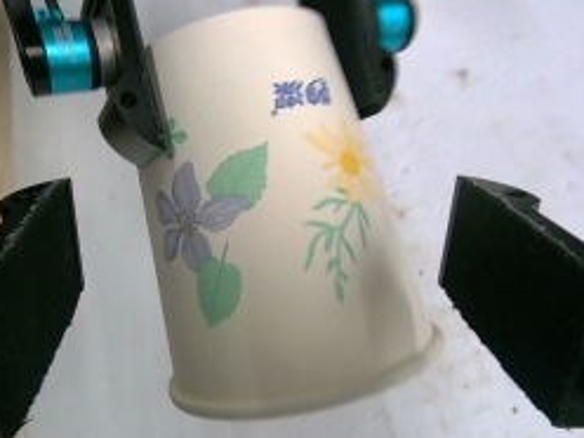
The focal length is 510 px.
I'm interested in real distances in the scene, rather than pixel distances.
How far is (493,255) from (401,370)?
2.8 centimetres

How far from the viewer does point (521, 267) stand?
0.290 ft

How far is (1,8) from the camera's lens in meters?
0.282

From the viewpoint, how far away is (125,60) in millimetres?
102

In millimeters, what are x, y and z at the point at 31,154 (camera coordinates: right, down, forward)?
(-129, -33, 241)

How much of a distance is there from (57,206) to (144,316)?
12.8 centimetres

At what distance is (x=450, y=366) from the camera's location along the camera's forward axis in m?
0.231

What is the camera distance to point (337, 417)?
0.209m

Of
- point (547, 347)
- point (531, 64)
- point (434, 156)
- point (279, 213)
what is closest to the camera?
point (547, 347)

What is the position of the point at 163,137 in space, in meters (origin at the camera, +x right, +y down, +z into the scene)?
(-0.028, -0.018, 0.109)

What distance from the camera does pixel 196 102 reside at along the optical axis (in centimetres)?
10.8

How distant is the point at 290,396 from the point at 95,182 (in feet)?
0.588

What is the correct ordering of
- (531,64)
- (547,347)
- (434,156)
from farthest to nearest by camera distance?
(531,64) > (434,156) > (547,347)

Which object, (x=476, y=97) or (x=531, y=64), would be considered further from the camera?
(x=531, y=64)

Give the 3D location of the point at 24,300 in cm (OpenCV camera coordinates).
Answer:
(-4.2, 1.3, 7.5)

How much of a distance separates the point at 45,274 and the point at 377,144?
0.737ft

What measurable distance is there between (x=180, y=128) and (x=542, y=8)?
34.9cm

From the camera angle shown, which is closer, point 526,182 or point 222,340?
point 222,340

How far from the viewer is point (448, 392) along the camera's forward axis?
22.5cm

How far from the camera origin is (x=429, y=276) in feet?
0.822

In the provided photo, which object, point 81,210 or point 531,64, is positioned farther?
point 531,64

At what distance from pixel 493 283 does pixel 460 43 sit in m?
0.281

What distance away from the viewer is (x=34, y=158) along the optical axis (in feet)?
0.785
